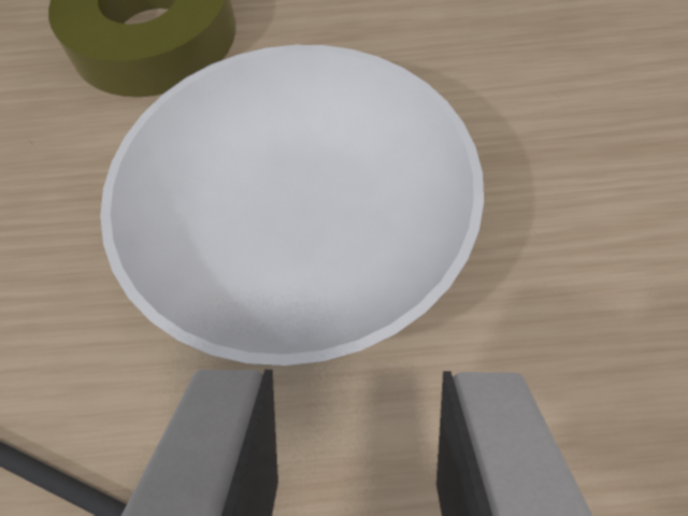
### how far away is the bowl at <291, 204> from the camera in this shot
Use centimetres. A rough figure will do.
20

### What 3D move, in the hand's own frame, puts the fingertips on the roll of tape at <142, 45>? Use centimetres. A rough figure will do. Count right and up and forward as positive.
-8, +6, +15

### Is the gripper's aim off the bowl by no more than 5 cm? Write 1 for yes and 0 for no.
1

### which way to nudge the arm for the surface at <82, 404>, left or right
left

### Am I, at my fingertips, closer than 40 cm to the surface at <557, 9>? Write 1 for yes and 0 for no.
1

